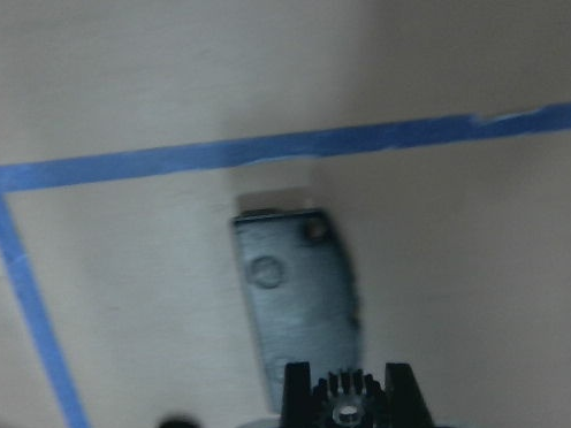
In camera coordinates, the point at (104, 235) has a depth of 19.3 cm.
Of the pair the point at (530, 211) and the point at (461, 371), the one farther out is the point at (461, 371).
The point at (381, 99) has a depth from the camera of 17.2 cm.
In camera coordinates, the point at (45, 39) has a depth of 16.6 cm.
Looking through the camera, the point at (97, 165) is about 18.2 cm away.
The Euclidean distance from the point at (104, 235) to the point at (45, 39) measures 6.8 cm.
From the viewpoint of this photo, the point at (157, 91) is 17.2 cm away.
